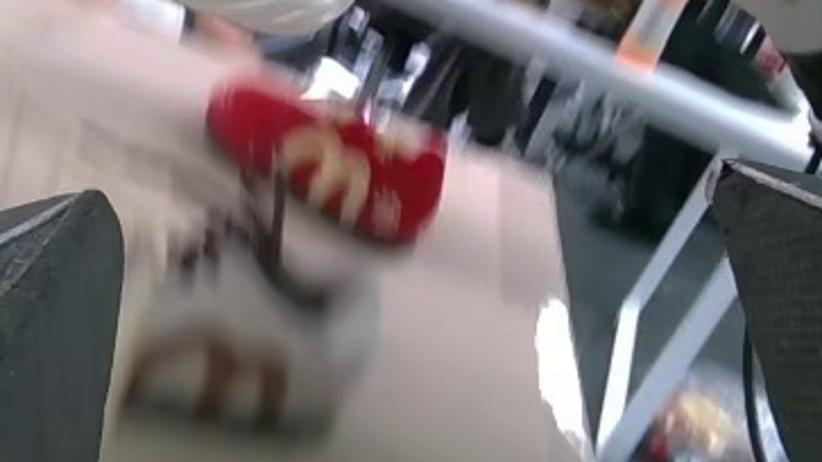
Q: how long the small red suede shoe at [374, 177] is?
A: Approximately 0.148 m.
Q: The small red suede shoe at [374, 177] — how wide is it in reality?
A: Approximately 0.062 m.
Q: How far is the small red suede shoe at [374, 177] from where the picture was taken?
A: Approximately 0.517 m.
